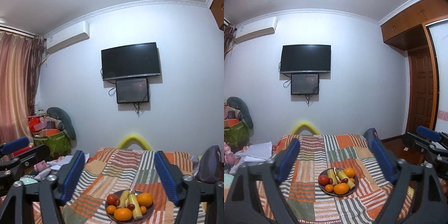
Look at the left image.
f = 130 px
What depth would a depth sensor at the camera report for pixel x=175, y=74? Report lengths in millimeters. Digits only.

1347

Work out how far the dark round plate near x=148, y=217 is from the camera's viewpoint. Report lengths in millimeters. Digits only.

312

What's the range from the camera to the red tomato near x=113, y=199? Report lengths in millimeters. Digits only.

398

